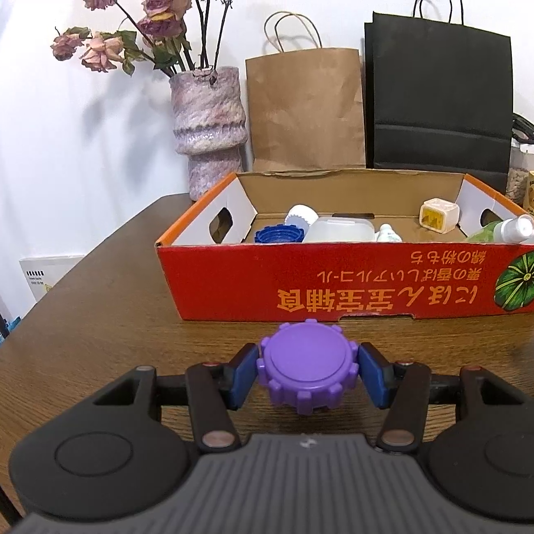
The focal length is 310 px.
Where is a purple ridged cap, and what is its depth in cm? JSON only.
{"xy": [307, 363], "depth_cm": 14.1}
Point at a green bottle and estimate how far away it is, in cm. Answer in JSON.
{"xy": [501, 231], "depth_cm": 19.7}
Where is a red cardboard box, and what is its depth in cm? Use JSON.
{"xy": [352, 283], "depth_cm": 21.4}
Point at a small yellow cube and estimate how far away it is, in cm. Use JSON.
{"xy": [439, 214], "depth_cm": 36.2}
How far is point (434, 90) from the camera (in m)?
0.401
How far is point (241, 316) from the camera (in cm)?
23.8
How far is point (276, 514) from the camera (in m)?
0.039
